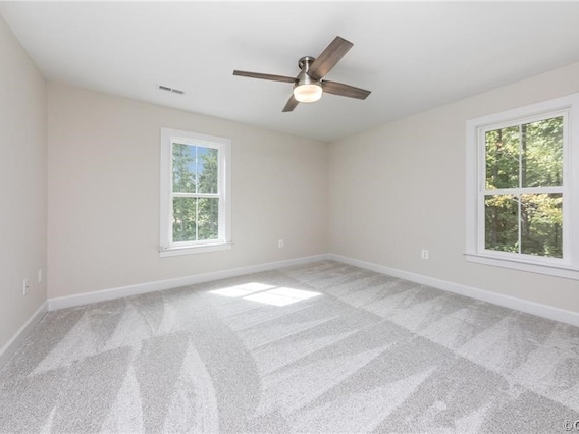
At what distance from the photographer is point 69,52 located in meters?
2.22

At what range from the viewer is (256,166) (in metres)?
4.12

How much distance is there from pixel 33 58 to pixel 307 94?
8.04 ft

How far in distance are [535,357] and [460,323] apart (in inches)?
22.1

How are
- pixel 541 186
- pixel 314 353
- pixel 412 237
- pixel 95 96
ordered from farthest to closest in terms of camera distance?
pixel 412 237 > pixel 95 96 > pixel 541 186 > pixel 314 353

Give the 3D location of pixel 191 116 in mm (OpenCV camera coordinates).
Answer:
(-1341, -1383, 3512)

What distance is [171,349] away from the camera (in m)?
1.97

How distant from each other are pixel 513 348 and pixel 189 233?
3717 mm

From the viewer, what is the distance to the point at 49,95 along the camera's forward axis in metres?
2.73

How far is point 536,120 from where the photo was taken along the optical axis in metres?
2.45

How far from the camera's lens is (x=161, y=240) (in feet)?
11.0

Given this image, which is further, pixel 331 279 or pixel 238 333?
pixel 331 279

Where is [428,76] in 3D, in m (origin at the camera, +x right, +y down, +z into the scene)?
(1.41, -1.41, 2.43)

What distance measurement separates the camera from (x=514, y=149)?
2631 millimetres

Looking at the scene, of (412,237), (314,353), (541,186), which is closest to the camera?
(314,353)

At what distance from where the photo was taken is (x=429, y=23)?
1.74 metres

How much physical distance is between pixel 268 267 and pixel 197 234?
1280 mm

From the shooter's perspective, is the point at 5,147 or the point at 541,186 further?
the point at 541,186

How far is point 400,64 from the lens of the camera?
224 cm

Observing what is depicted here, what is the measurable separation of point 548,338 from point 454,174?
1.89 metres

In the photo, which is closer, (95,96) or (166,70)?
(166,70)

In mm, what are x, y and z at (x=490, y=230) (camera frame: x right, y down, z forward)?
(2395, 164, 2820)

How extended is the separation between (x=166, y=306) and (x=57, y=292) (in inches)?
44.6
